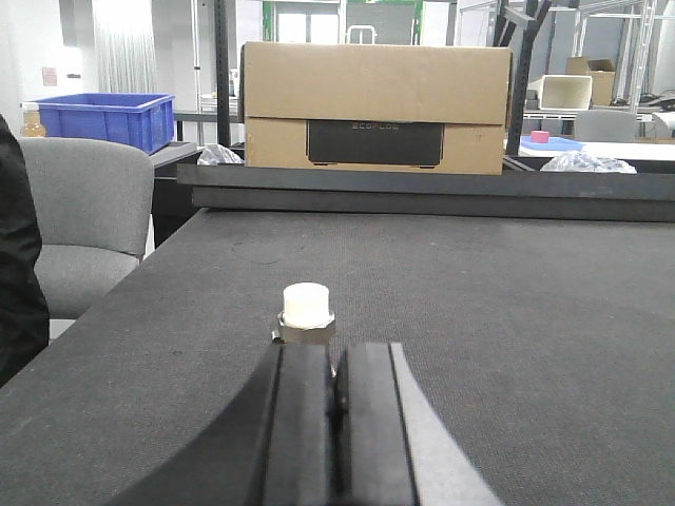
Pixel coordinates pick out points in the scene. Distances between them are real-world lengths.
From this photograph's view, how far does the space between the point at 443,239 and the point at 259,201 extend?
336 millimetres

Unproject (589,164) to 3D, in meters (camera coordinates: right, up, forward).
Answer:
(0.837, 0.206, 1.675)

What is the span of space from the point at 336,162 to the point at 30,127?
3.060 feet

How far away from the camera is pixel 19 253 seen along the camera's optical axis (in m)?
0.670

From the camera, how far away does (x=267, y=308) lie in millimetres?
555

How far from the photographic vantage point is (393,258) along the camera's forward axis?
0.714m

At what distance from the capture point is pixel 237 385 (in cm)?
41.9

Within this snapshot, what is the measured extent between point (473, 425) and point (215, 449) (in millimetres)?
340

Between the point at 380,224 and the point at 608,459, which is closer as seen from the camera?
the point at 608,459

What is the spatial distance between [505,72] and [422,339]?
1.980 feet

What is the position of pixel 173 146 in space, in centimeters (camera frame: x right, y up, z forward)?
(-54.4, 29.6, 184.8)

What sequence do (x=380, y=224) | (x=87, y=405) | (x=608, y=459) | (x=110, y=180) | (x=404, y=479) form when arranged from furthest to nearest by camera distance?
(x=110, y=180) > (x=380, y=224) > (x=87, y=405) > (x=608, y=459) > (x=404, y=479)

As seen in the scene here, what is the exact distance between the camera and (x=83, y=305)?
3.774ft

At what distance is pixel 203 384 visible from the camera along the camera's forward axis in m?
0.420

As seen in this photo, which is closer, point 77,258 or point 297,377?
point 297,377

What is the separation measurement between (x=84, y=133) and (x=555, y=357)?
141.5cm

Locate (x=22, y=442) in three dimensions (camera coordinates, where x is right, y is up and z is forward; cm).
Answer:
(-20.6, -14.5, 35.4)

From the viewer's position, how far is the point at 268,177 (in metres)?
0.914

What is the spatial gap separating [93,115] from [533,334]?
1.367 m

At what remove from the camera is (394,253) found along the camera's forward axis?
0.733 m

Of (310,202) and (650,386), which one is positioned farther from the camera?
(310,202)

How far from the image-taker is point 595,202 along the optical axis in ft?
3.028

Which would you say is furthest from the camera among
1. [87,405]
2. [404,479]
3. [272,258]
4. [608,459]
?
[272,258]
